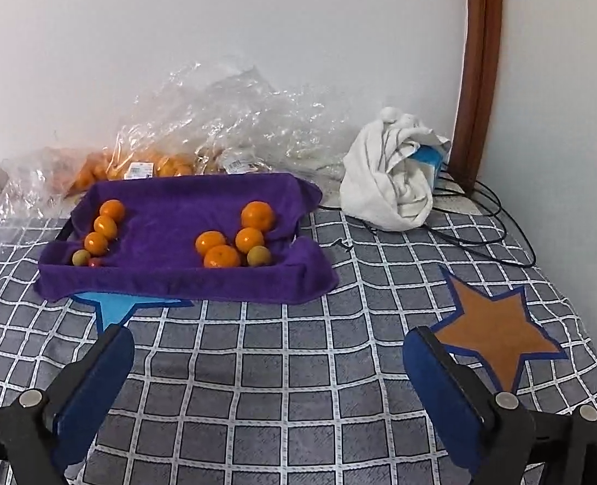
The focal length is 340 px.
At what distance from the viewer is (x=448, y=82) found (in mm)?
591

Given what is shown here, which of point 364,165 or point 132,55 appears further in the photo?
point 132,55

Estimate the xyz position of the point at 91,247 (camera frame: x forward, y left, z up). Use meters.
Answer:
(0.379, 0.269, -0.009)

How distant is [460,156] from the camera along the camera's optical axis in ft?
2.15

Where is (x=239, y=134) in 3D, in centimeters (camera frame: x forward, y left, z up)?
(55.6, 10.1, 18.6)

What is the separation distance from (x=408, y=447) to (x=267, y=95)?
0.55 metres

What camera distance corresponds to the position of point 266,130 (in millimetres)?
562

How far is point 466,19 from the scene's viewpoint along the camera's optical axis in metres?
0.51

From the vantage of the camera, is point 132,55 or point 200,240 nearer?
point 200,240

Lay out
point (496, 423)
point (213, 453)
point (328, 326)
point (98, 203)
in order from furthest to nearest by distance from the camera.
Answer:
point (98, 203) > point (328, 326) > point (213, 453) > point (496, 423)

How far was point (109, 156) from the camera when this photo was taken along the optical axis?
0.56 metres

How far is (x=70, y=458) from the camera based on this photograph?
5.4cm

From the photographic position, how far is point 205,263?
1.201 ft

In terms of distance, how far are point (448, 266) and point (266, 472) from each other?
12.56 inches

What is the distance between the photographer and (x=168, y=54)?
20.21 inches

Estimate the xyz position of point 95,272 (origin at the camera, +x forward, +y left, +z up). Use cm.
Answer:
(33.2, 22.8, -3.6)

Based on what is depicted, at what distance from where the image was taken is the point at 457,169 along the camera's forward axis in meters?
0.67

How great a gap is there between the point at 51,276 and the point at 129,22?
1.532ft

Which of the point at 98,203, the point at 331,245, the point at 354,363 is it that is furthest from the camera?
the point at 98,203

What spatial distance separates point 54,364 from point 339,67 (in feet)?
2.09

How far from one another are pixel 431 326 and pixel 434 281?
0.07 metres

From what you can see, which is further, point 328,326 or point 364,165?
point 364,165

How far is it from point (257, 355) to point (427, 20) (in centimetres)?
64.0
